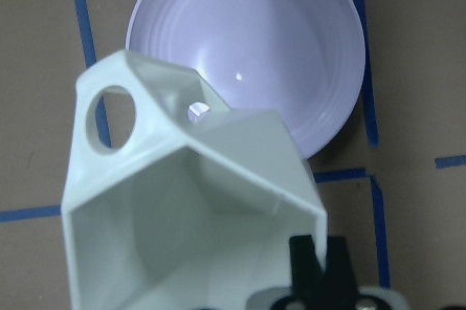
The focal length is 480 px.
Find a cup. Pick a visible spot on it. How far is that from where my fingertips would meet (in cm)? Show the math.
Where the fingertips would meet: at (322, 259), depth ≈ 16.0 cm
Cup: at (187, 220), depth ≈ 22.0 cm
Forward = object depth − fingertip depth = 22.0 − 16.0 = 6.0 cm
Right of the fingertips ≈ -5.7 cm
Down from the fingertips ≈ 0.4 cm
Distance = √(forward² + right² + down²) = √(6.0² + (-5.7)² + 0.4²) = 8.3 cm
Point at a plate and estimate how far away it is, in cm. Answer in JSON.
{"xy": [261, 30], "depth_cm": 41.9}
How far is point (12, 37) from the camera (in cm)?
41.8
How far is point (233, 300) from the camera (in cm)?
18.5
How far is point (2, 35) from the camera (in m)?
0.42
